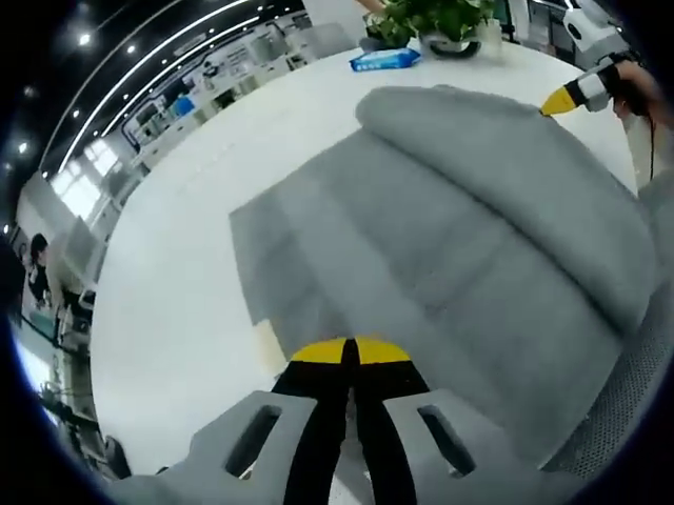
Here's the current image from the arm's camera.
Looking at pixel x=411, y=355 and pixel x=273, y=144, the camera sits closer to pixel x=411, y=355.
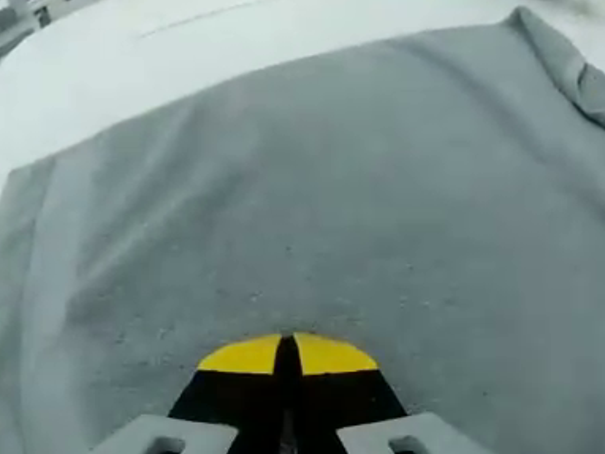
Looking at pixel x=105, y=337 and pixel x=233, y=177, the camera sits closer to pixel x=105, y=337.
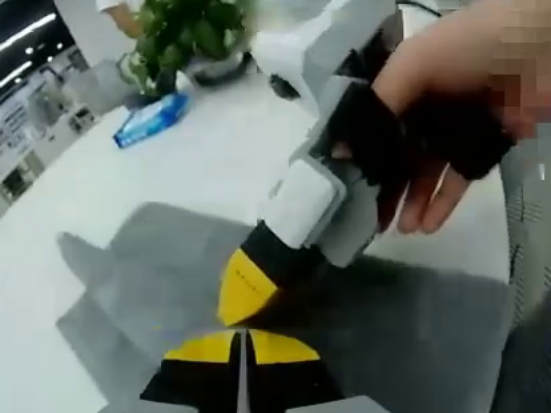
Looking at pixel x=129, y=119 and pixel x=214, y=297, the camera sits closer to pixel x=214, y=297.
